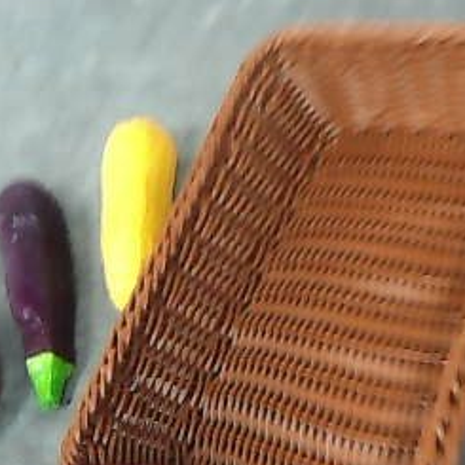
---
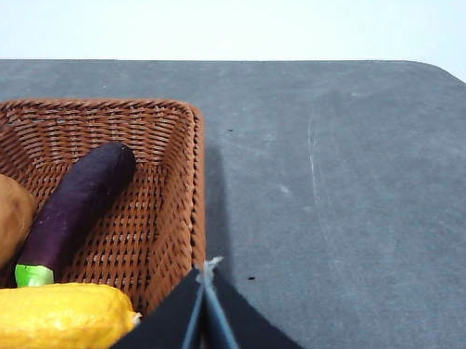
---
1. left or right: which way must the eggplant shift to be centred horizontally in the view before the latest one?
Right
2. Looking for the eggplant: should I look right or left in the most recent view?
Left
